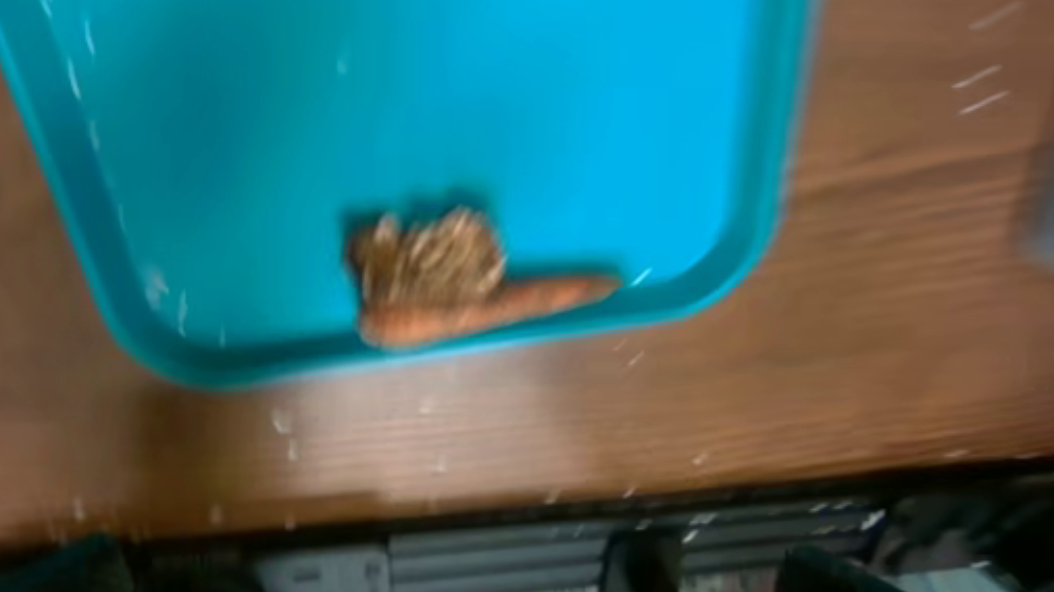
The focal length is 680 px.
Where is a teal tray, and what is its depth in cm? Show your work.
Pixel: (265, 96)
Endpoints: (44, 170), (782, 170)
Apparent size = 782 - 44 = 738 px
Physical size ≈ 30.8 cm
Distance from the camera = focal length · physical size / apparent size = 680 · 30.8 / 738 = 28.4 cm
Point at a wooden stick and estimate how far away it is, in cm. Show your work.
Pixel: (528, 299)
Endpoints: (362, 331), (618, 287)
Apparent size = √((618 - 362)² + (331 - 287)²) = 260 px
Physical size ≈ 12.3 cm
Distance from the camera = focal length · physical size / apparent size = 680 · 12.3 / 260 = 32.2 cm
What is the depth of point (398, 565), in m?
0.385
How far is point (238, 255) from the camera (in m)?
0.300
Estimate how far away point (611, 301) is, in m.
0.329
